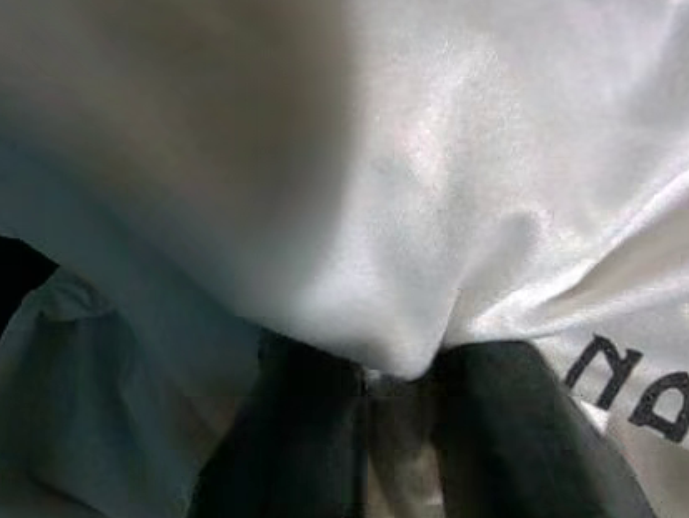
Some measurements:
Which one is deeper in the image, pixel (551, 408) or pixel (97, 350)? pixel (97, 350)
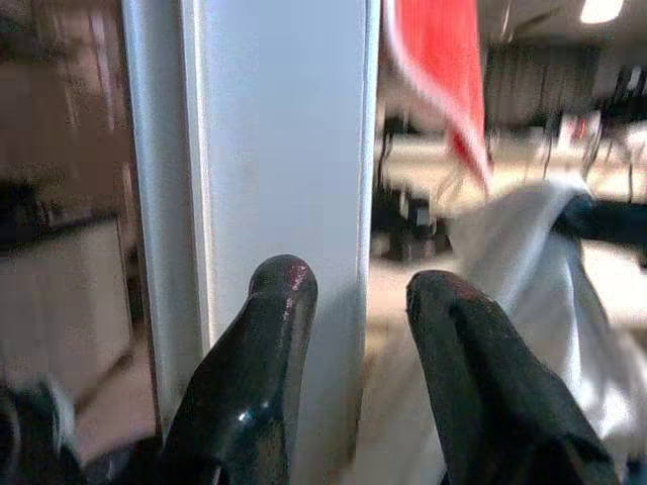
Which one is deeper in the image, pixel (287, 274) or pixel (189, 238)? pixel (189, 238)
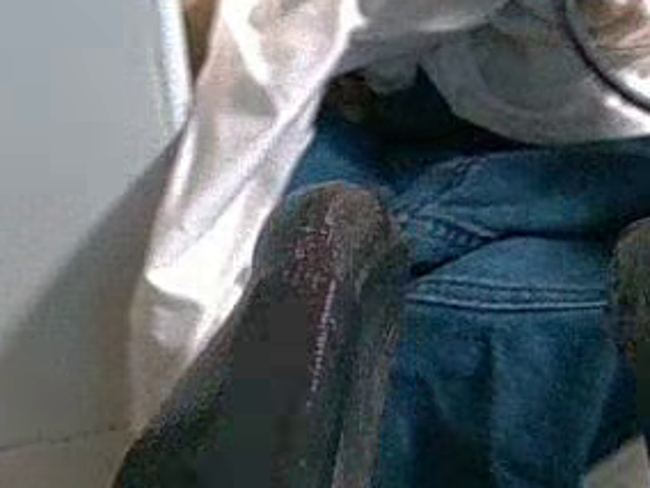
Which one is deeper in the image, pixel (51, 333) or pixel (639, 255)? pixel (51, 333)
